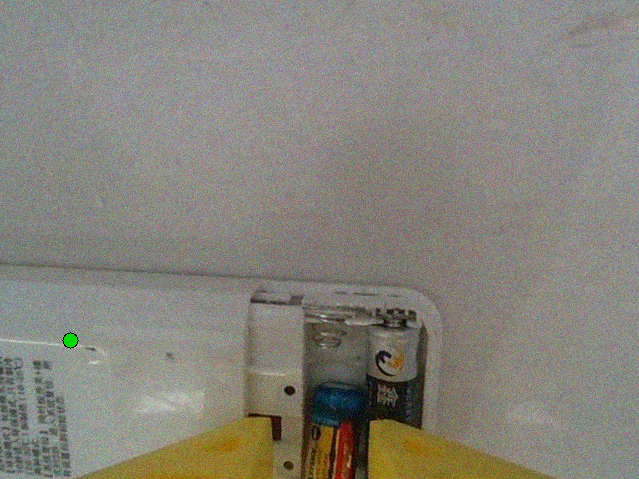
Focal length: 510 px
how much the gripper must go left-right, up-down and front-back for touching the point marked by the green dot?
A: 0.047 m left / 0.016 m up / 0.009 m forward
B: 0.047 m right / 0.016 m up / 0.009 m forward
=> A
